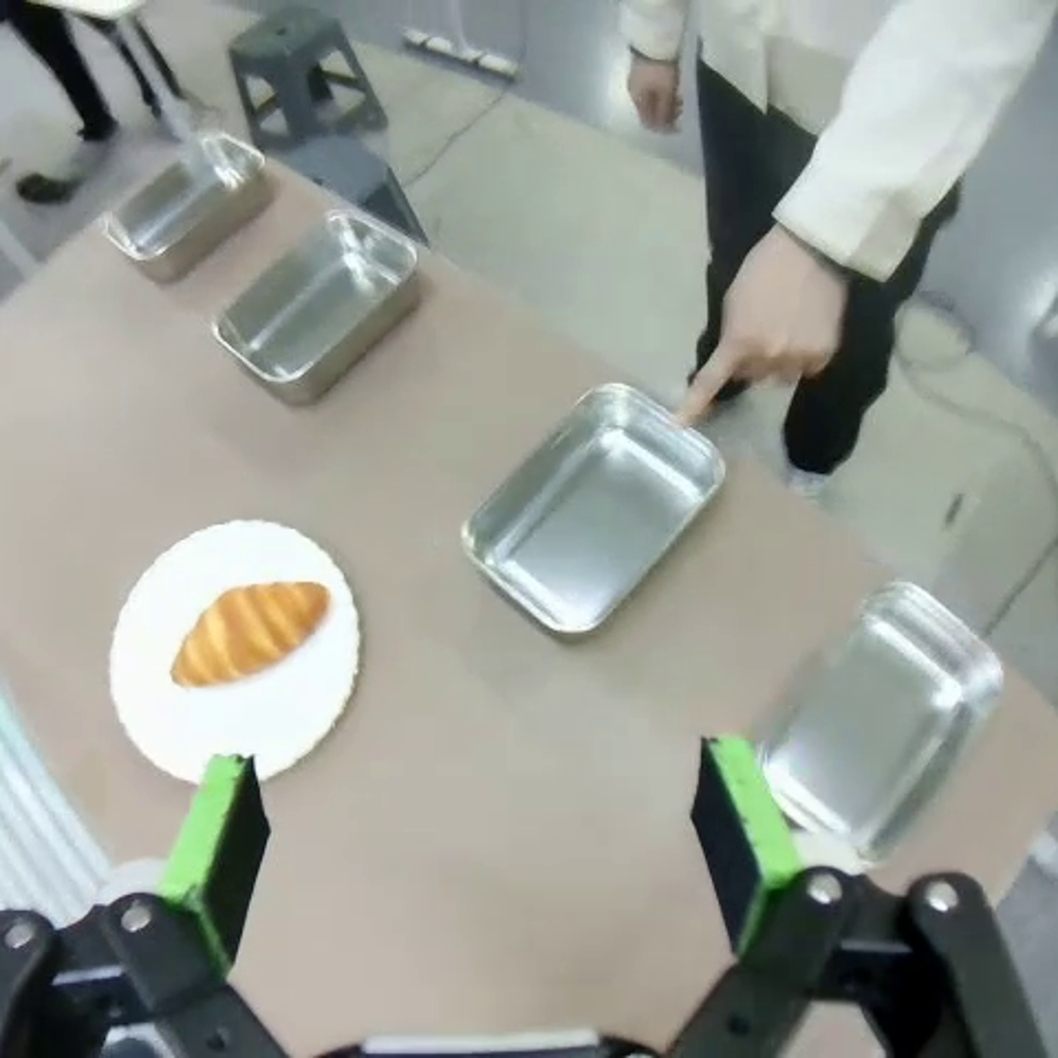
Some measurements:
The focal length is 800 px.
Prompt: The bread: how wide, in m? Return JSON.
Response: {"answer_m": 0.07}

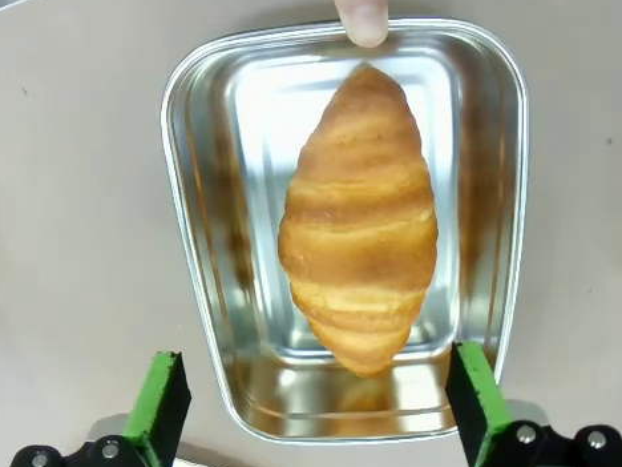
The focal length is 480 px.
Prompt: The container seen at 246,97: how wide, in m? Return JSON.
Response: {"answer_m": 0.12}

